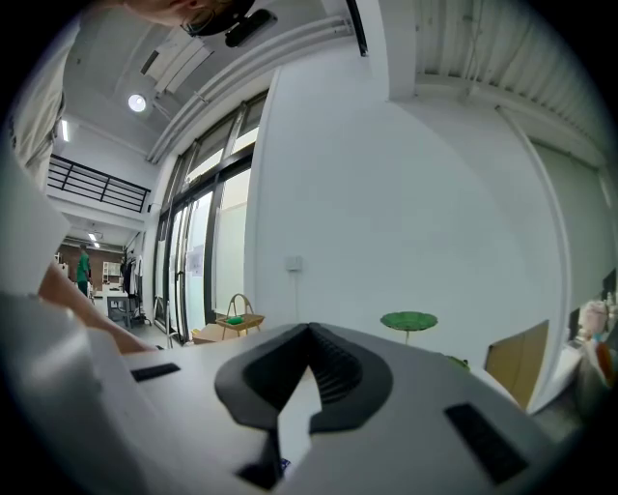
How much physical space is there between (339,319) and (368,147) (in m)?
1.002

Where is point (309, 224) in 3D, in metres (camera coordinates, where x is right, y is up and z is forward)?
(-0.006, 0.142, 0.815)

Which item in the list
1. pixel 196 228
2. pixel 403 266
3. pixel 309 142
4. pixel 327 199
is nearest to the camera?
pixel 403 266

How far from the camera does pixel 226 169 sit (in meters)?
1.674

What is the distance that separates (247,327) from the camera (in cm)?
58.4

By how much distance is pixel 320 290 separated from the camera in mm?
744

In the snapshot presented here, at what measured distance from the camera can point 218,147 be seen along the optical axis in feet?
6.877

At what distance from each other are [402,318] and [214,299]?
183.7 centimetres

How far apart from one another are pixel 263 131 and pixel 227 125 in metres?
2.230

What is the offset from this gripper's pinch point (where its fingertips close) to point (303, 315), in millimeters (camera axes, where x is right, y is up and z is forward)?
(-30, -307, 650)

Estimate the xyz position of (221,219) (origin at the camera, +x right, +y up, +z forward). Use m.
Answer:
(-1.116, 0.376, 1.647)

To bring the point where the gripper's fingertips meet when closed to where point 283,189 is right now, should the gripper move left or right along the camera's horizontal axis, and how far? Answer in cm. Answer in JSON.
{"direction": "left", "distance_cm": 17.3}

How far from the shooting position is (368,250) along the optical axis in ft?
2.244

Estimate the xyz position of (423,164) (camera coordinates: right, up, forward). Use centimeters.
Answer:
(63.2, 47.6, 62.5)

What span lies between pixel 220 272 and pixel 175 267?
125.6 centimetres

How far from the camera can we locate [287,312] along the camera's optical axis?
79.3cm

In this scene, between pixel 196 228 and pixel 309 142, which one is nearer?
pixel 309 142

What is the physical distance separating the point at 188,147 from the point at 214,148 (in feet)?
5.855

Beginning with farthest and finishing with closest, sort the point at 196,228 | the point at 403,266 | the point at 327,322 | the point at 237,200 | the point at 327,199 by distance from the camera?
1. the point at 196,228
2. the point at 237,200
3. the point at 327,199
4. the point at 327,322
5. the point at 403,266

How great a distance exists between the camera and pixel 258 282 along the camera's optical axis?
896mm

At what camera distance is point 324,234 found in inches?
30.52

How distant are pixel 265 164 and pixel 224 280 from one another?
1266mm

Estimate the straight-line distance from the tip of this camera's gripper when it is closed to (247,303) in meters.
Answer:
0.624

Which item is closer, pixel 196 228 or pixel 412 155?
pixel 412 155

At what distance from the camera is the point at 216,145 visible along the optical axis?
215.4 cm

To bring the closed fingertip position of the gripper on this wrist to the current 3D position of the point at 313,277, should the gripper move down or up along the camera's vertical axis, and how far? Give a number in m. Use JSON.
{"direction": "down", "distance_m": 0.097}

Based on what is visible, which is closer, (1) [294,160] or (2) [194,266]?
(1) [294,160]
